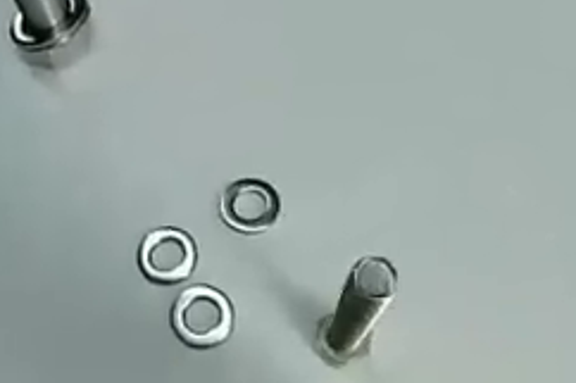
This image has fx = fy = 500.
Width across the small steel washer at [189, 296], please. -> Best guess: 0.7 inches.
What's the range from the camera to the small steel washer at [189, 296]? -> I'd say 5.8 inches.
